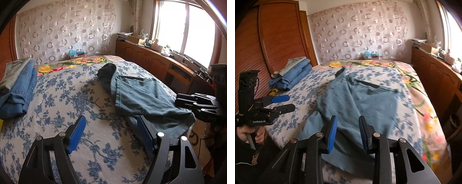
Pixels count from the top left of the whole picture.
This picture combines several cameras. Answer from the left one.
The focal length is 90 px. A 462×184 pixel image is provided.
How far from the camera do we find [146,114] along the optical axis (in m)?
0.186

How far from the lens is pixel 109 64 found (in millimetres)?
278

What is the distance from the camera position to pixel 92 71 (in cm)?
35.8

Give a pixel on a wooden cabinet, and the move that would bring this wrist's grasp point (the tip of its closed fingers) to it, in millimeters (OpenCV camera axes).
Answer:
(155, 64), offset (729, -545, 1098)

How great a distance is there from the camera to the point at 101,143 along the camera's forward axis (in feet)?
0.481

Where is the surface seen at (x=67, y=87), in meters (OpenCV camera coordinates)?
(-0.143, -0.026, 0.262)

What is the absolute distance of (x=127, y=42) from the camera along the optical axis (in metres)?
1.614

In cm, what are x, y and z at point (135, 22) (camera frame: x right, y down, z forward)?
(55.3, -166.7, 143.9)

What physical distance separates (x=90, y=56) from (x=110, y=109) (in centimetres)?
130.0

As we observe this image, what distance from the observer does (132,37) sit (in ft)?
4.905

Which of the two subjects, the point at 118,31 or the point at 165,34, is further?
the point at 118,31

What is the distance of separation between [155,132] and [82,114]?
161 millimetres

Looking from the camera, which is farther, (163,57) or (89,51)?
(89,51)

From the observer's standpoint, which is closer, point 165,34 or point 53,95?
point 53,95

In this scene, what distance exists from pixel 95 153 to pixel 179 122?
0.217 m

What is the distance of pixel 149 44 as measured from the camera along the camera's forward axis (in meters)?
1.456

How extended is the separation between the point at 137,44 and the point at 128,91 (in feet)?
5.320

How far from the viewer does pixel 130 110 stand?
18.8 centimetres
